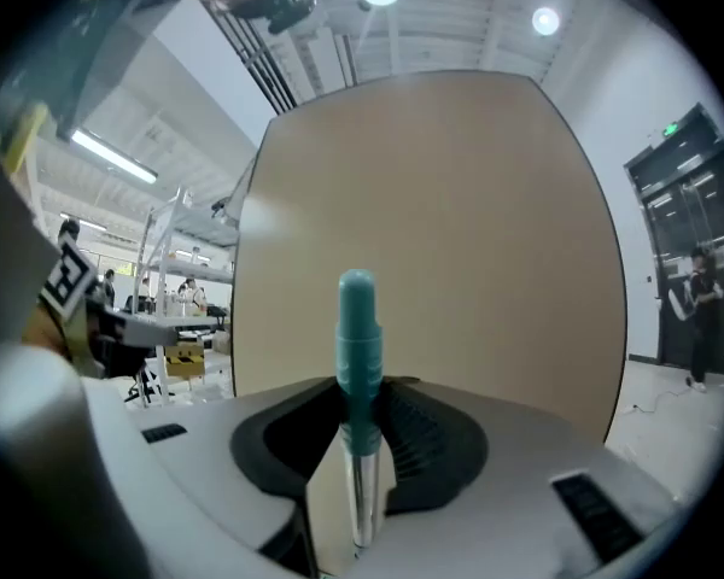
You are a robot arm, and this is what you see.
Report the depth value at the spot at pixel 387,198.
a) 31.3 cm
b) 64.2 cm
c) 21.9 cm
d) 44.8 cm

a

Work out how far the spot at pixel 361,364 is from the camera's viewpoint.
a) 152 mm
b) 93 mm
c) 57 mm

b

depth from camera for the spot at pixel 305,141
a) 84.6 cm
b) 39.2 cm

b

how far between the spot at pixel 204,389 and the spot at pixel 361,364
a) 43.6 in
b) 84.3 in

b

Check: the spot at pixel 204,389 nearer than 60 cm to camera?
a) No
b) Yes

a

